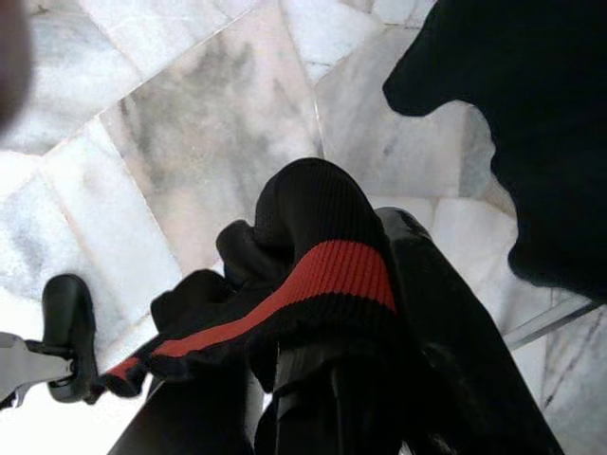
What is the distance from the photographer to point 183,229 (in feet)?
2.044

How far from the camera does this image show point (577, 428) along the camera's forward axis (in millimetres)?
693

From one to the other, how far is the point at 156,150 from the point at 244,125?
14.9 centimetres

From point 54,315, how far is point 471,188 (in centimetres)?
70.6

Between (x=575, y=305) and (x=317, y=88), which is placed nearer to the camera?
(x=575, y=305)

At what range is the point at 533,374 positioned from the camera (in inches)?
27.20

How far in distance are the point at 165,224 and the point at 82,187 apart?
0.144 meters

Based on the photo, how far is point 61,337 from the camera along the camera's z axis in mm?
558

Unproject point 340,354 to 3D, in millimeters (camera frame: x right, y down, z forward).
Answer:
(7, 28, 82)

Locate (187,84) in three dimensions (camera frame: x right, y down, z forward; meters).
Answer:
(-0.197, -0.233, 0.635)

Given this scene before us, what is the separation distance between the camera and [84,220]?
0.609 metres

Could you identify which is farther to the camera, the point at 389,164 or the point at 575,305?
the point at 389,164

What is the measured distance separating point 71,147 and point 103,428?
44.9 cm

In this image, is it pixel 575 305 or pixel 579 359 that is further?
pixel 579 359

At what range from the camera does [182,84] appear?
0.634m

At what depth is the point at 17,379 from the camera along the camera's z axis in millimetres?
469

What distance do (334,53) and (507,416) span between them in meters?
0.684

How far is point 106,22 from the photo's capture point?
628mm

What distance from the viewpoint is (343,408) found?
0.077 meters

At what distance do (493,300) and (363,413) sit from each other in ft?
2.281

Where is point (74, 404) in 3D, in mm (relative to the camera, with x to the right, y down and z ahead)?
(-362, 280, 598)
